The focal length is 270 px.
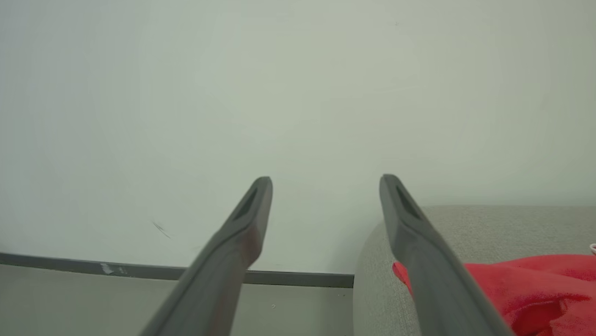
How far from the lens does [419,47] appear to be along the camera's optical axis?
38.0cm

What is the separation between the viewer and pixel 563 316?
0.13 meters

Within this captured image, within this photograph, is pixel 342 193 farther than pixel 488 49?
Yes

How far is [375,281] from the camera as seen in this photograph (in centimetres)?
33.5

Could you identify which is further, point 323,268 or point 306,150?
point 323,268

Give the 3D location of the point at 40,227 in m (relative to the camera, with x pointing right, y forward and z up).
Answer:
(-0.662, 0.699, -0.153)

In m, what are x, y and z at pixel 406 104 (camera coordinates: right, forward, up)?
(0.173, 0.424, 0.101)

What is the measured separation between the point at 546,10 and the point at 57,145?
0.87m

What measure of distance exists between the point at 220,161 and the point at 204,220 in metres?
0.16

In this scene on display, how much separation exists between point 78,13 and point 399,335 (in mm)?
623

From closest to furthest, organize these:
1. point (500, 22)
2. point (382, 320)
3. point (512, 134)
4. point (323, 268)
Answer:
point (382, 320), point (500, 22), point (512, 134), point (323, 268)

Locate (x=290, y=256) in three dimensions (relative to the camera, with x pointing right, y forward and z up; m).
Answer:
(-0.017, 0.632, -0.206)

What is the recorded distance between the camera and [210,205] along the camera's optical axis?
586mm

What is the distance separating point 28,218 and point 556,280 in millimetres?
997

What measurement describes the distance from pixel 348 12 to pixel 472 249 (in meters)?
0.34

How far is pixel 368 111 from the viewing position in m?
0.44

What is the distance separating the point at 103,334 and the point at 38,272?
347 mm

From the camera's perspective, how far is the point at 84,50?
18.01 inches

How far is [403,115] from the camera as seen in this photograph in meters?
0.43

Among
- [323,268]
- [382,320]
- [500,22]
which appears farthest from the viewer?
[323,268]

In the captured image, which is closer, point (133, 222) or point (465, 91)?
point (465, 91)

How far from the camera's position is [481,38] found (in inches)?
14.23

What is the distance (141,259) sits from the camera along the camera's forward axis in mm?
706
